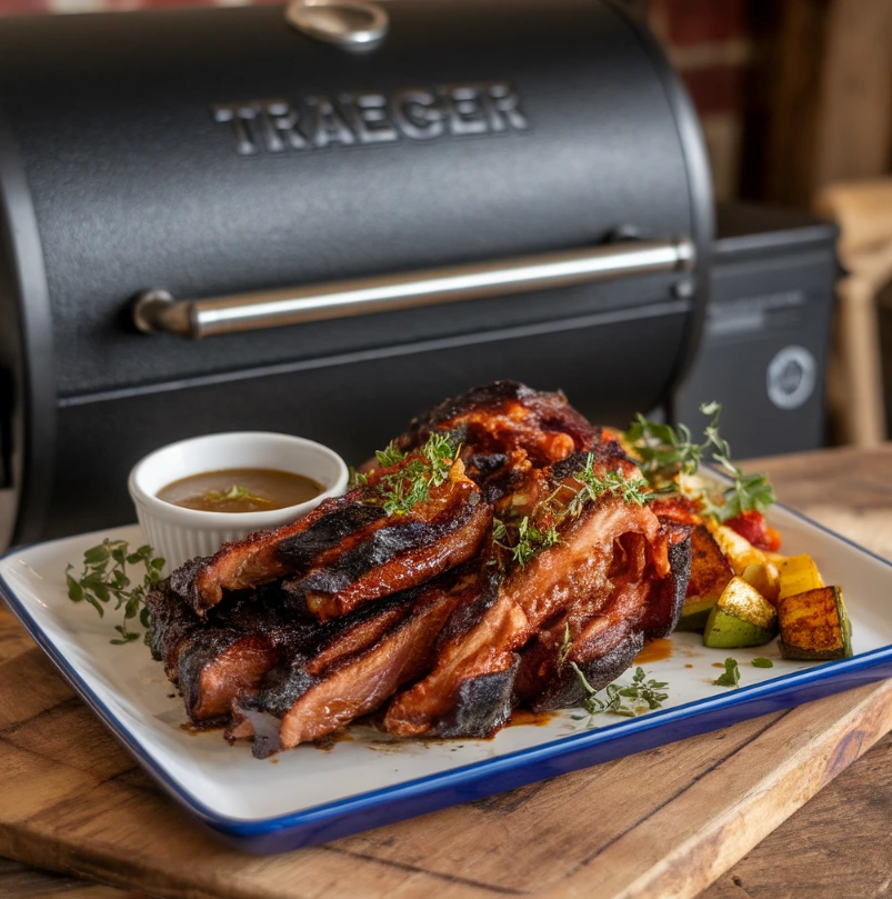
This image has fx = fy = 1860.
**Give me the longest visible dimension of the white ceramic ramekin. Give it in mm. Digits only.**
82

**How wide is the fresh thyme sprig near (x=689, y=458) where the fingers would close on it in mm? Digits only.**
41

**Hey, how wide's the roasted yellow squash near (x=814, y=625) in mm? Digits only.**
30

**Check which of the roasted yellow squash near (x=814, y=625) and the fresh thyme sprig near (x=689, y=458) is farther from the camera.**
fresh thyme sprig

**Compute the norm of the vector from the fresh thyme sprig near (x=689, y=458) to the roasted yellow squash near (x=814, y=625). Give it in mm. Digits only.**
126

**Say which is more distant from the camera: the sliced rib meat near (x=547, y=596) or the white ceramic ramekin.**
white ceramic ramekin

